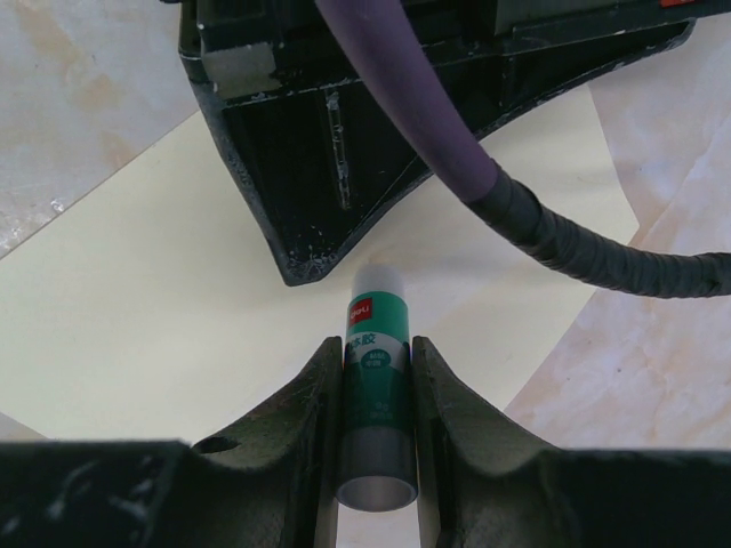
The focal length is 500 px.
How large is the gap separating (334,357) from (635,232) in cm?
14.8

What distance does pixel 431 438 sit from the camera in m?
0.091

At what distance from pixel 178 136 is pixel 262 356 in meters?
0.081

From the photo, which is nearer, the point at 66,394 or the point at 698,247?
the point at 66,394

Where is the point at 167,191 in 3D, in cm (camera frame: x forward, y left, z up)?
(14.7, 5.8, 2.4)

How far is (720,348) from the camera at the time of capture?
25.1cm

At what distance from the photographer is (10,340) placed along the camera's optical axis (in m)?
0.157

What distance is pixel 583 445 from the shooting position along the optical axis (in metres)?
0.259

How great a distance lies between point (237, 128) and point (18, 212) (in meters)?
0.082

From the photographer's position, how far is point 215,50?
6.6 cm

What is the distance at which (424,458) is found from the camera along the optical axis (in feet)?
0.351

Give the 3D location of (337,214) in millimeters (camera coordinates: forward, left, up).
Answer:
(135, 7, 16)

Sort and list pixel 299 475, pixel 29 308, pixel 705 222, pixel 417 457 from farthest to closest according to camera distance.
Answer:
pixel 705 222
pixel 29 308
pixel 417 457
pixel 299 475

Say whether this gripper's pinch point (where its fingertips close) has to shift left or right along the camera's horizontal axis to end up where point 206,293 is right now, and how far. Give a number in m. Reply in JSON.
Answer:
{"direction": "left", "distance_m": 0.057}

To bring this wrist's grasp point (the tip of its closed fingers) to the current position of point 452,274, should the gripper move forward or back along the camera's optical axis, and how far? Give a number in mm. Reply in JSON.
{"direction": "forward", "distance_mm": 36}

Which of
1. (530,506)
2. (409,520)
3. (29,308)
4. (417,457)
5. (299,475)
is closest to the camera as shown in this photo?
(530,506)

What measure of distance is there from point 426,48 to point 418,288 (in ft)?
0.355

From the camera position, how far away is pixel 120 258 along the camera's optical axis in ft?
0.503

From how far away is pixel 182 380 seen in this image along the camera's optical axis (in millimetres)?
178

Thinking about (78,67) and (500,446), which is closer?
(500,446)

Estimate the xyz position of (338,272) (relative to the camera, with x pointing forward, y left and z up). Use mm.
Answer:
(173, 9, 1)

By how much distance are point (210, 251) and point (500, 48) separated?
109 mm

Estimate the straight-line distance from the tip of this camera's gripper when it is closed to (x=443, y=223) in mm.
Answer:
52

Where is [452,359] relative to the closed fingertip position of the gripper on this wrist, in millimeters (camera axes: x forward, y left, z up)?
(57, -32, -14)

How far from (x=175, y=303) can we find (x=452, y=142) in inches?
4.91

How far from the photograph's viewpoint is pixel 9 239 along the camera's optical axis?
0.143m

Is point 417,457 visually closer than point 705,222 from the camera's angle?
Yes
